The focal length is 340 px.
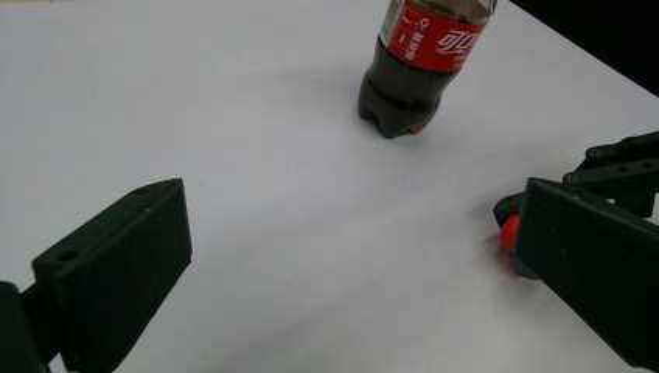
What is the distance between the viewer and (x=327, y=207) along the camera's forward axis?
0.215 m

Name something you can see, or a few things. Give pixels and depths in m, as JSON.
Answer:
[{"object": "bottle", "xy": [415, 64], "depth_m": 0.215}, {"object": "red cap", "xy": [507, 232], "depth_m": 0.207}]

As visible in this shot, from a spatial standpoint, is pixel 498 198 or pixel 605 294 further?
pixel 498 198

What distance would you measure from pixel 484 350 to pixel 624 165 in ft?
0.409

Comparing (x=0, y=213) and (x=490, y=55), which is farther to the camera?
(x=490, y=55)

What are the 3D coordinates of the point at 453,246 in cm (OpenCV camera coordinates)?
(8.0, 3.9, 21.8)

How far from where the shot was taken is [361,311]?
0.587 ft

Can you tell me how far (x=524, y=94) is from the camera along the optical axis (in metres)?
0.360

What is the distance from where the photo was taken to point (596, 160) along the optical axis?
0.665 ft

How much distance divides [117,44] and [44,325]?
282 mm

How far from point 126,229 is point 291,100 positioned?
219 mm

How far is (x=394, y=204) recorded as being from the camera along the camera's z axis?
229 millimetres

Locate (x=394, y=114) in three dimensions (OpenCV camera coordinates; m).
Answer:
(0.047, -0.053, 0.247)

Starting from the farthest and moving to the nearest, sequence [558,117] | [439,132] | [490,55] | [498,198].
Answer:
[490,55] > [558,117] > [439,132] > [498,198]

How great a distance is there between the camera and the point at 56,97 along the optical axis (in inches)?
8.73

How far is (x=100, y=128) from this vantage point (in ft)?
0.704

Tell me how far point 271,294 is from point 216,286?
28mm

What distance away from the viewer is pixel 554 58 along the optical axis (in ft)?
1.423
